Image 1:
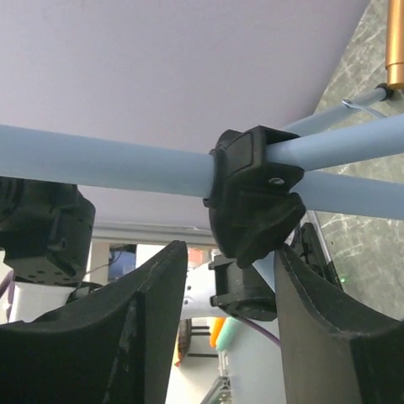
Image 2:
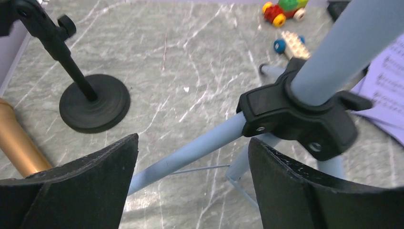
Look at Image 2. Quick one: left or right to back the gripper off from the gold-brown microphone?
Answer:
right
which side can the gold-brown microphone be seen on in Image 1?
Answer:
right
